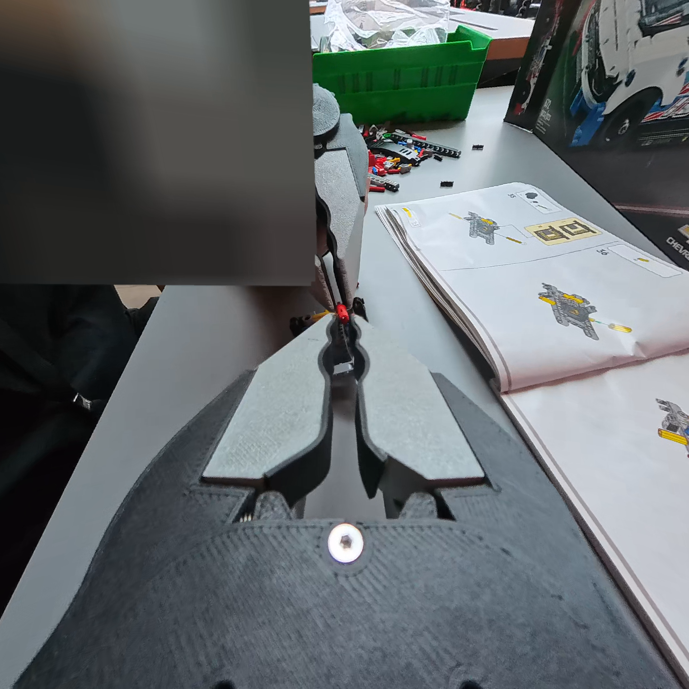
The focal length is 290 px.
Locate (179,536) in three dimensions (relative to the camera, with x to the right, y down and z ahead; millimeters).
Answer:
(-31, 36, 54)

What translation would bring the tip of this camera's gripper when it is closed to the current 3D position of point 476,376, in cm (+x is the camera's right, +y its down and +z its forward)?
(9.2, 3.6, 4.8)

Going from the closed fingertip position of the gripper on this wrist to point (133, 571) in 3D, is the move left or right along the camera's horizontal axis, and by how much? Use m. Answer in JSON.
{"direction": "left", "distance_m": 0.036}

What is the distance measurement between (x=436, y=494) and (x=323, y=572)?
1.12 inches

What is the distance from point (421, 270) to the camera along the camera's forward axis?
0.881 feet

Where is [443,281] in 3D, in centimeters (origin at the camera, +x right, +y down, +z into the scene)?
(8.3, -5.2, 24.2)

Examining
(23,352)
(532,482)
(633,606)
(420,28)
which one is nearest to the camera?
(532,482)

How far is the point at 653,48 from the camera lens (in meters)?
0.280

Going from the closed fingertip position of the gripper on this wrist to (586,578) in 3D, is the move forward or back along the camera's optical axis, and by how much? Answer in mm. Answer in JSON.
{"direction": "back", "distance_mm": 104}

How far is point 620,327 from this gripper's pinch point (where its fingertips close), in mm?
202

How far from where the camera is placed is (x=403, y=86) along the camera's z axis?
1.607 ft

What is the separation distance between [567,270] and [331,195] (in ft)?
0.730

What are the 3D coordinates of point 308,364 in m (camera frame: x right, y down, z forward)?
(-0.012, 0.007, 0.099)

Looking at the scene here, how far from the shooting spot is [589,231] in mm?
289

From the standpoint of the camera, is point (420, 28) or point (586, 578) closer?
point (586, 578)

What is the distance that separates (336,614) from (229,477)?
34 mm

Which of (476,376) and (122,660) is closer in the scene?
(122,660)

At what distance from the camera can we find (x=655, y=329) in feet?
0.654

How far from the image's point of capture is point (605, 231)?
0.938 feet

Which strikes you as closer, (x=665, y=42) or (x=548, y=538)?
(x=548, y=538)

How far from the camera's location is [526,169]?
1.287 ft

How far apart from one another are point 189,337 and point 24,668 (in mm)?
186

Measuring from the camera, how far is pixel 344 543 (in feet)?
0.171

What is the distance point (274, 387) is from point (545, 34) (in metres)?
0.639

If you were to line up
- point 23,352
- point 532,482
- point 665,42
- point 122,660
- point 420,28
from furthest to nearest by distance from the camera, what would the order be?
point 420,28
point 665,42
point 23,352
point 532,482
point 122,660

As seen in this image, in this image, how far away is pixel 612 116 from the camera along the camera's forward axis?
32.6cm

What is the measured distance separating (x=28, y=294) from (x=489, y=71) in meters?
0.918
